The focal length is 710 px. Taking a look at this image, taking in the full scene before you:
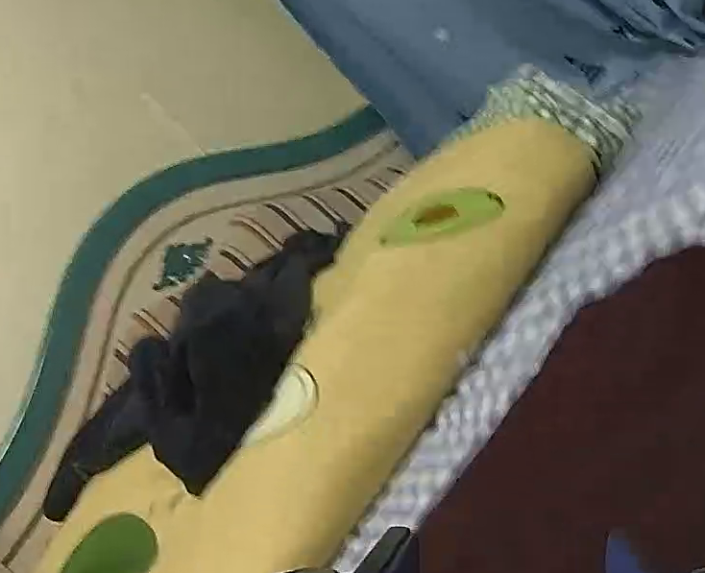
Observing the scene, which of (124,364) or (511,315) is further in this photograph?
(124,364)

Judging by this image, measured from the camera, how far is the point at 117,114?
1.600 metres

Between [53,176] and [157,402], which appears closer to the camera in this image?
[157,402]

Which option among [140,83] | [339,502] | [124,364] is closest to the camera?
[339,502]

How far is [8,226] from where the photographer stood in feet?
4.639

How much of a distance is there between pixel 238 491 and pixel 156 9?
4.823 ft

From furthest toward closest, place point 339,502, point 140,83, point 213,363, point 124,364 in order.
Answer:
1. point 140,83
2. point 124,364
3. point 213,363
4. point 339,502

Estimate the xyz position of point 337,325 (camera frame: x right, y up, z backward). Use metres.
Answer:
(-0.015, -0.040, -0.738)

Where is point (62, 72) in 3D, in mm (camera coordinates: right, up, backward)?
(-713, 519, -1583)

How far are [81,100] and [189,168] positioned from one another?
32.4 centimetres

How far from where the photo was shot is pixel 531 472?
339mm

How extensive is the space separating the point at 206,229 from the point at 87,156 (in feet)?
1.093

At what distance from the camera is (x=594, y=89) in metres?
1.485

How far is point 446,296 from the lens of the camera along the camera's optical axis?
0.742 metres

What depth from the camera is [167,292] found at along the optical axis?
1.479 meters

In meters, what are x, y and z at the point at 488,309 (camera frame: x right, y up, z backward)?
(0.143, -0.024, -0.750)

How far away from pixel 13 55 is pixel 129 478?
1.154 m

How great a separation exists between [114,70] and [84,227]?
422mm

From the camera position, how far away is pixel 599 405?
34.0cm

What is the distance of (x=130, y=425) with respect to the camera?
1013 millimetres

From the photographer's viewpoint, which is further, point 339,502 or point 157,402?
point 157,402

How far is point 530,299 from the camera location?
0.735 meters

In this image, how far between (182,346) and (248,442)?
0.128m
